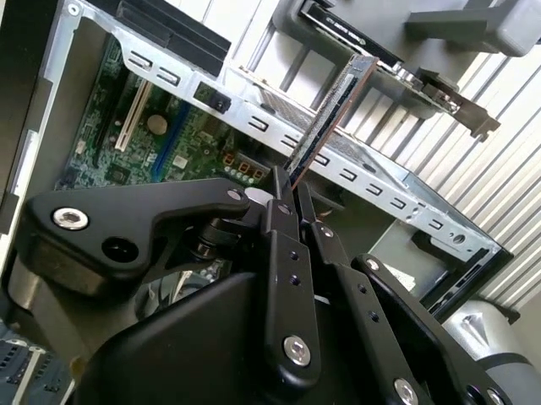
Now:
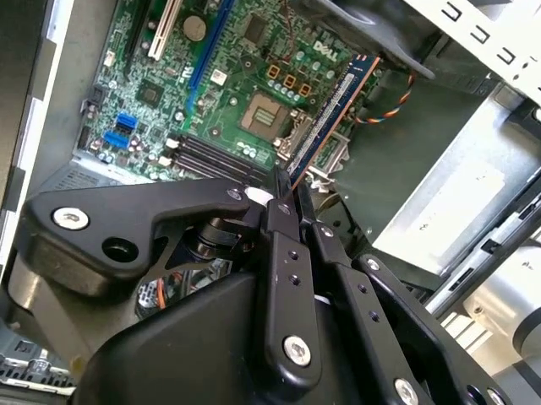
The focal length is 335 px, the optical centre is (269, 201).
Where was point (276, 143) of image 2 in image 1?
hidden
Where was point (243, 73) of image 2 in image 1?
[202, 159]
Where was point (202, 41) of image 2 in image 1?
[164, 134]
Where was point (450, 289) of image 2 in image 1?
hidden
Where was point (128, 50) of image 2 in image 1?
[97, 139]
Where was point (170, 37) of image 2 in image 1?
[135, 130]
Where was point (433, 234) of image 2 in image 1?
hidden
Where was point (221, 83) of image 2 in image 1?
[182, 166]
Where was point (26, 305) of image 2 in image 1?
on the gripper
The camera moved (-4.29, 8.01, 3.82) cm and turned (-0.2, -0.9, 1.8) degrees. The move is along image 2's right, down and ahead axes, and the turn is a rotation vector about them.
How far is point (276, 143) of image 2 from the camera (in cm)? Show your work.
Same point in image 1: hidden, so can't triangulate
Estimated depth ≈ 36.0 cm
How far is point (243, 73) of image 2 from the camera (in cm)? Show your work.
Same point in image 1: (202, 159)
Lens distortion: small
Without the rotation = (202, 159) rotated by (0.2, 0.9, -1.8) degrees = (206, 160)
Disparity in y = 160 − 73 = 87 px
Pixels from centre = 160 − 201 = -41 px
Depth = (focal length × move down − pixels from centre × move ahead) / disparity = (335 × 8.01 − (-41) × 3.82) / 87 = (2683.35 − (-156.62)) / 87 = 2839.97 / 87 = 32.6 cm
